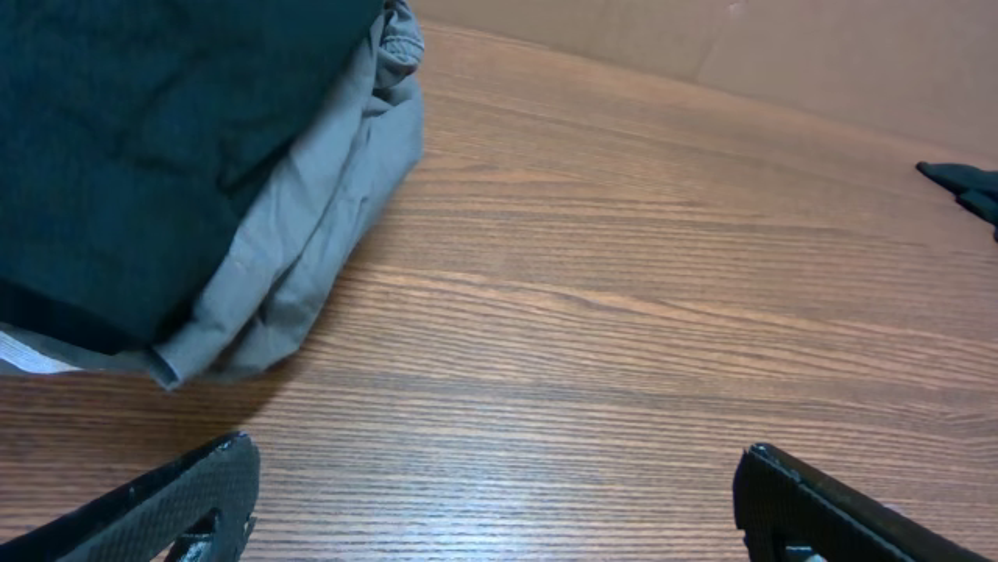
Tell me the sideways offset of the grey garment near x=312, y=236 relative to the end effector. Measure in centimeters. Left 6.9 cm.
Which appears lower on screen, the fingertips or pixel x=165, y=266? The fingertips.
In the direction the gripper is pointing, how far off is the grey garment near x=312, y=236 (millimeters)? 106 mm.
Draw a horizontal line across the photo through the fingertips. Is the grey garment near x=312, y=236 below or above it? Above.
